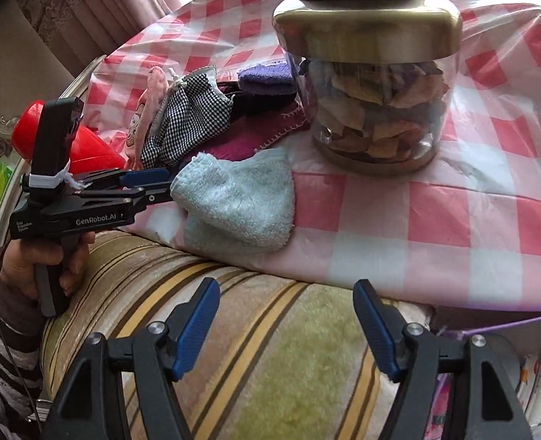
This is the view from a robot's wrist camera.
Estimate the distance between the camera and point column 395, row 215. A rough figure will do.
17 cm
Which is nearer to us in this shot, point column 300, row 311 or point column 191, row 242?
Point column 300, row 311
Need to know if point column 139, row 337 is further from the camera than point column 349, row 266.
No
Check: point column 224, row 356 nearer than 5 cm to camera?
No
How far back from the lens is point column 122, row 181? A rough figure will do.
22 cm
